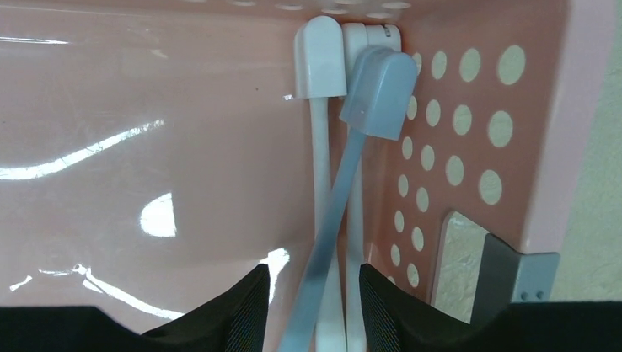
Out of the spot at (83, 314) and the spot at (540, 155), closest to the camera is the spot at (83, 314).
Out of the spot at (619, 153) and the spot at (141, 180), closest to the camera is the spot at (141, 180).
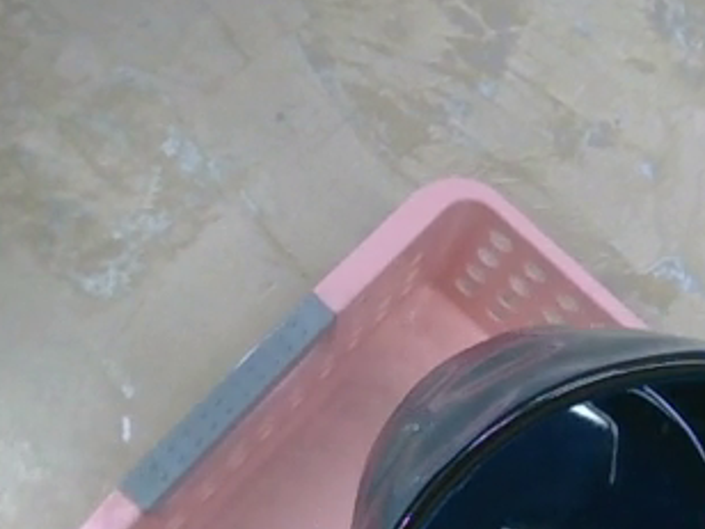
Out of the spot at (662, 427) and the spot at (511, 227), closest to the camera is the spot at (662, 427).
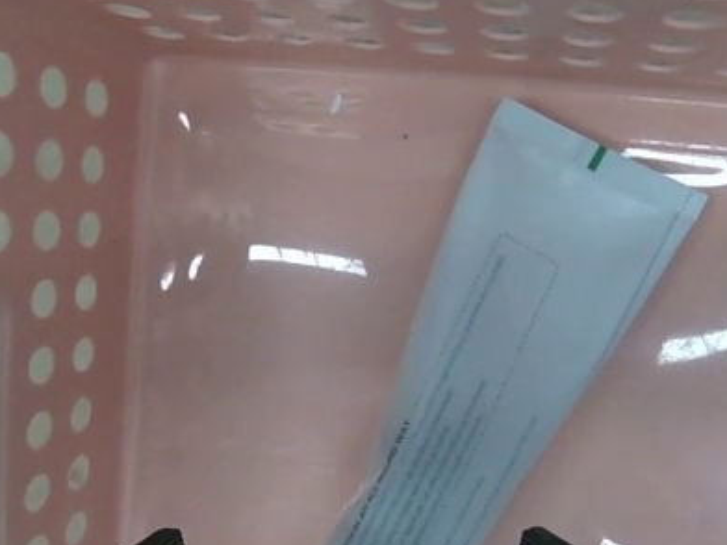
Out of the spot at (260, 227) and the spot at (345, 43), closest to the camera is the spot at (345, 43).
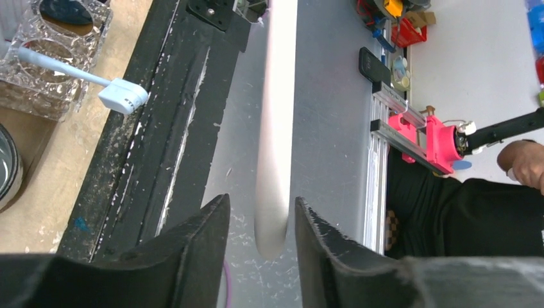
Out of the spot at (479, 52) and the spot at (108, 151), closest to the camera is the spot at (108, 151).
